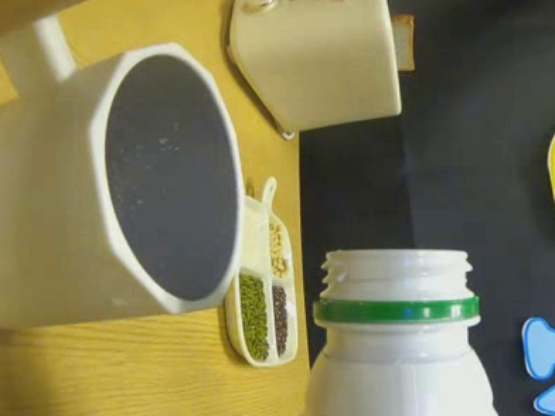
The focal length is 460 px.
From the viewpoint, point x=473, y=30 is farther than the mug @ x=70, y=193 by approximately 63.2 cm.
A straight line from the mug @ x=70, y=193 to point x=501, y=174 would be 67.2 cm long.
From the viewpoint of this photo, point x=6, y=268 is 10.1 cm away.
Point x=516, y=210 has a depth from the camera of 62.2 cm.
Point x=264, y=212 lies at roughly 42.9 cm from the camera.
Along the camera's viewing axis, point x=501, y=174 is 64.2 cm out.
